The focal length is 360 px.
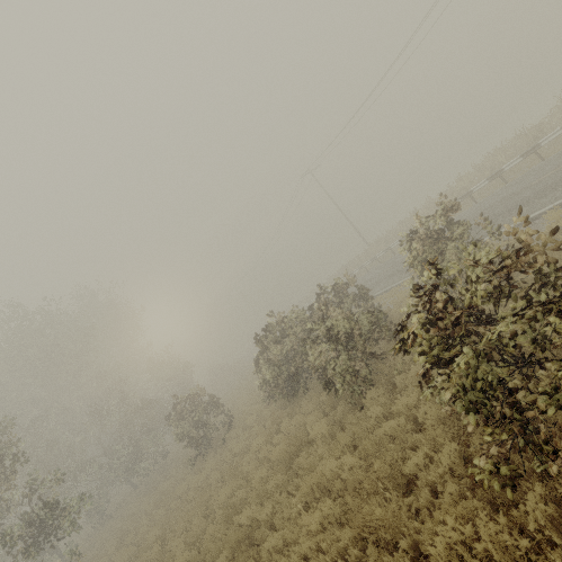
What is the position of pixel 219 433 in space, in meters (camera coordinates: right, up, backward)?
(-3.94, -9.68, -21.84)

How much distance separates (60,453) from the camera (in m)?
23.0

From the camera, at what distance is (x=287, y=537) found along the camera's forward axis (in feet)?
22.4

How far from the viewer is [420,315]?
205 inches

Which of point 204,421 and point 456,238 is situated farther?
point 204,421

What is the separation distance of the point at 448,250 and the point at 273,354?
7.50 metres

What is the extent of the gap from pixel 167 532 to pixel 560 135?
83.8 feet

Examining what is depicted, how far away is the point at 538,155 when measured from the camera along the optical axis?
63.1 feet

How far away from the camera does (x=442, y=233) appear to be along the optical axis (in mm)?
11435

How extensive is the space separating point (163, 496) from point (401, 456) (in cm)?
1633

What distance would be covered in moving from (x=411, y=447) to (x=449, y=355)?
3.04 meters

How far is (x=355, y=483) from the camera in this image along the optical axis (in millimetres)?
6716

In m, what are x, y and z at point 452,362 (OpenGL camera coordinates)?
(2.15, -1.04, -4.61)

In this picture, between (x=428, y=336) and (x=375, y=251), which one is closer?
(x=428, y=336)

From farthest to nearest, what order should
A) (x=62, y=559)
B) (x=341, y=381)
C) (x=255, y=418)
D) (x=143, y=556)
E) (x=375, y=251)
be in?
(x=375, y=251)
(x=62, y=559)
(x=255, y=418)
(x=143, y=556)
(x=341, y=381)

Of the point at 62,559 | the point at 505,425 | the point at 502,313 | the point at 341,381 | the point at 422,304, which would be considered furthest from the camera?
the point at 62,559

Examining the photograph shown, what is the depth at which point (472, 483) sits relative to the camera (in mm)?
5476

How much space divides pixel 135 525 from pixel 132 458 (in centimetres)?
710

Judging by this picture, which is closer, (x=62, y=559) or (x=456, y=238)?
(x=456, y=238)
